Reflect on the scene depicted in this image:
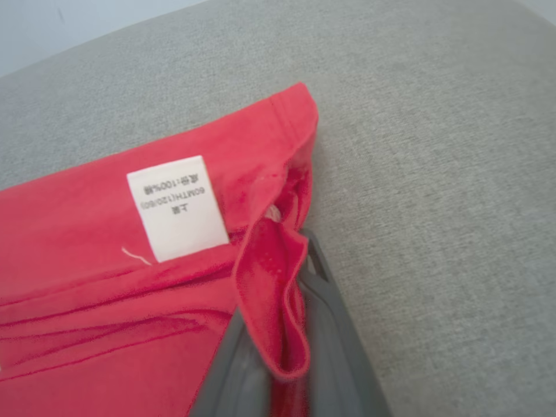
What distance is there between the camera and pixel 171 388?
9.6 centimetres

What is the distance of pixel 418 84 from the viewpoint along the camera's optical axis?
0.154 m

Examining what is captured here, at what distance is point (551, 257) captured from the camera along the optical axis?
0.091 metres

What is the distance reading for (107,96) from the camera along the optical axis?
0.709 ft

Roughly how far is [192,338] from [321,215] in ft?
0.229

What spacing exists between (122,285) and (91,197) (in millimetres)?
57

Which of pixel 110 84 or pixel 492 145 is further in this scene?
pixel 110 84

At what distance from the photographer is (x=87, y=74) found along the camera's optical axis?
0.252 meters

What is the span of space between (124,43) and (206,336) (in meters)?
0.287

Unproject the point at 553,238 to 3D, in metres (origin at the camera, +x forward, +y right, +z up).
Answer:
(0.094, 0.103, -0.011)

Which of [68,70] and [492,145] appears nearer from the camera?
[492,145]

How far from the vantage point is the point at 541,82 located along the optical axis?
0.138 meters

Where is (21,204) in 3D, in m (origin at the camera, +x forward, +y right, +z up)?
(0.158, -0.135, 0.002)

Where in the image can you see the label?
[177, 208]

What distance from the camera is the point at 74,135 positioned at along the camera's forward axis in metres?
0.196

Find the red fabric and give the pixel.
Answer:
[272, 302]

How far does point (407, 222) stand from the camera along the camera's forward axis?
0.366ft

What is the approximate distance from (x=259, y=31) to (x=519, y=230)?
0.703 ft

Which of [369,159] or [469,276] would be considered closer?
[469,276]
